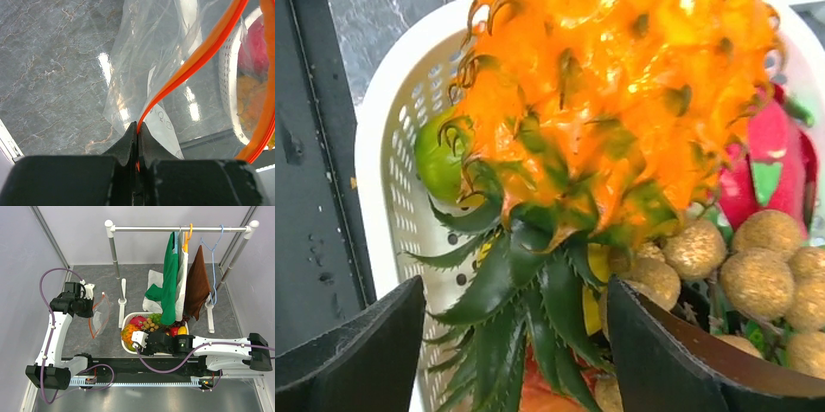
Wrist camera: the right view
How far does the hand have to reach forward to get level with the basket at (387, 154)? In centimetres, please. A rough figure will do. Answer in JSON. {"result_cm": 6}
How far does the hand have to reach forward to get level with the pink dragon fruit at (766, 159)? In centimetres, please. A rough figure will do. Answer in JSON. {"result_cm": 7}
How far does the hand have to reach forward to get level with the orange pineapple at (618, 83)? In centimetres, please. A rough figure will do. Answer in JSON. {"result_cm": 2}
